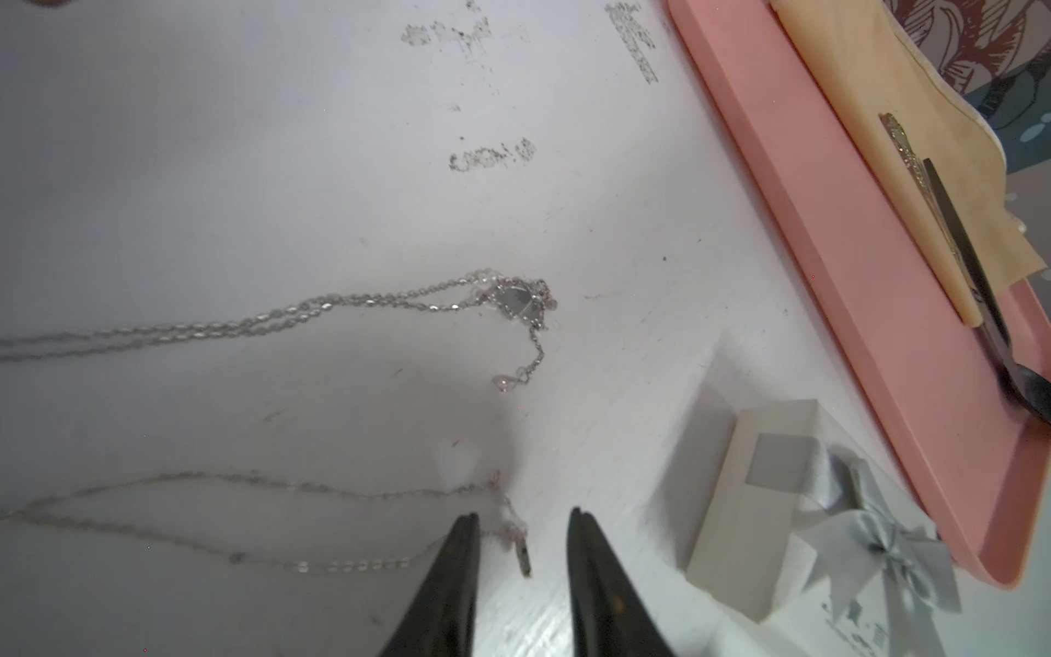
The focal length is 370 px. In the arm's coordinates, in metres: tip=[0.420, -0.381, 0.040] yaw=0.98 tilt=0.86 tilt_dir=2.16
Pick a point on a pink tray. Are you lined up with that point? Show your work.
Pink tray: pixel (862, 275)
Going straight down, the gripper lands at: (494, 515)
Gap right in the picture: about 0.235 m
Gap up in the picture: about 0.112 m
Picture right, in the arm's axes = (cos(yaw), sin(yaw)) = (cos(0.98), sin(0.98)) = (0.557, 0.830)
Picture up, in the arm's axes = (-sin(yaw), cos(yaw)) = (-0.830, 0.557)
Move = gap right * picture right + gap up * picture up = 0.235 * (0.557, 0.830) + 0.112 * (-0.830, 0.557) = (0.038, 0.257) m
New position = tip + move = (0.420, -0.381) + (0.038, 0.257) = (0.458, -0.124) m
Length of the move = sqrt(0.038^2 + 0.257^2) = 0.260 m
Lined up (within 0.02 m)? 0.260 >= 0.02, so no
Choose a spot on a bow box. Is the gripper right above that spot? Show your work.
Bow box: pixel (815, 541)
Going straight down, the gripper lands at: (494, 515)
Gap right in the picture: about 0.094 m
Gap up in the picture: about -0.008 m
Picture right, in the arm's axes = (cos(yaw), sin(yaw)) = (cos(0.98), sin(0.98)) = (0.557, 0.830)
Picture up, in the arm's axes = (-sin(yaw), cos(yaw)) = (-0.830, 0.557)
Move = gap right * picture right + gap up * picture up = 0.094 * (0.557, 0.830) + (-0.008) * (-0.830, 0.557) = (0.059, 0.074) m
New position = tip + move = (0.420, -0.381) + (0.059, 0.074) = (0.479, -0.307) m
Length of the move = sqrt(0.059^2 + 0.074^2) = 0.095 m
Lined up (within 0.02 m)? 0.095 >= 0.02, so no
